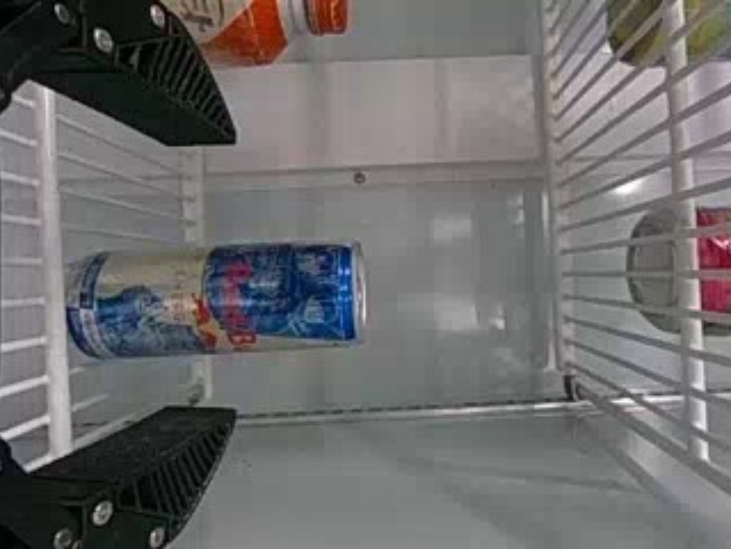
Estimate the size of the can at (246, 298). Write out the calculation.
Physical span ≈ 13.3 cm
Edge pixels: (66, 307), (363, 293)
Span in pixels = √((363 − 66)² + (307 − 293)²) = 297 px
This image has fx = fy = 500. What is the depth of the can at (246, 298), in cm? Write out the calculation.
Depth = focal length × physical span / span in pixels = 500 × 13.3 / 297 = 22.4 cm
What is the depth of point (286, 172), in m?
0.389
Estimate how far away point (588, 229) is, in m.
0.390
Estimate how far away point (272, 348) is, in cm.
23.3
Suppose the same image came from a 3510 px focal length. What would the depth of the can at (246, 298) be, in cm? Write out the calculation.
Depth = focal length × physical span / span in pixels = 3510 × 13.3 / 297 = 157.2 cm
